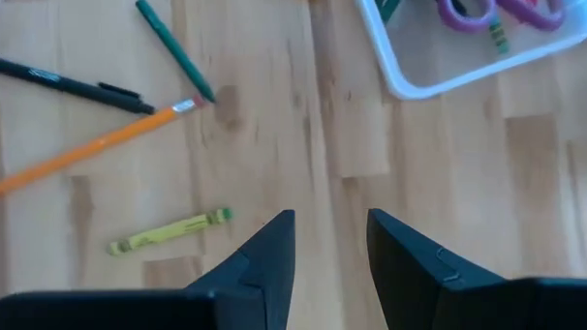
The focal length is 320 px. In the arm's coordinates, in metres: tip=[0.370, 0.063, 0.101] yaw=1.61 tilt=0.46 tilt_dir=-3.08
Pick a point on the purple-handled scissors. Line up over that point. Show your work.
Purple-handled scissors: at (470, 7)
Going straight down, the gripper lands at: (318, 209)
Error right in the picture ≈ 0.112 m
Error up in the picture ≈ 0.147 m
Picture right, in the arm's axes = (cos(yaw), sin(yaw)) = (cos(1.61), sin(1.61)) = (-0.039, 0.999)
Picture up, in the arm's axes = (-sin(yaw), cos(yaw)) = (-0.999, -0.039)
Move = error right * picture right + error up * picture up = 0.112 * (-0.039, 0.999) + 0.147 * (-0.999, -0.039) = (-0.151, 0.106) m
Goal = tip + move = (0.370, 0.063) + (-0.151, 0.106) = (0.219, 0.169) m
Distance to move = sqrt((-0.151)^2 + 0.106^2) = 0.184 m
Lined up before moving (within 0.02 m)? 0.184 >= 0.02, so no
